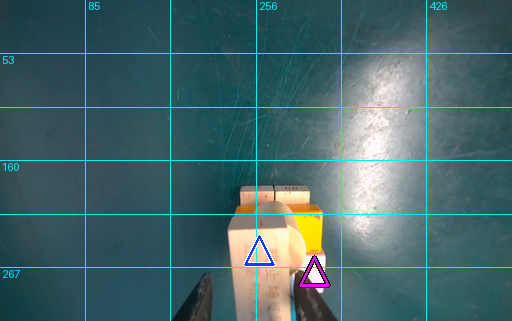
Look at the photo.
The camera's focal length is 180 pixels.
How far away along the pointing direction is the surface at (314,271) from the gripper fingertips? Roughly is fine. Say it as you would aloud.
twenty millimetres
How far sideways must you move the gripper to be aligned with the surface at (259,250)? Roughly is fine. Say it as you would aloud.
three millimetres right
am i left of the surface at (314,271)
yep
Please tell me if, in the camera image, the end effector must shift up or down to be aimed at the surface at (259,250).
up
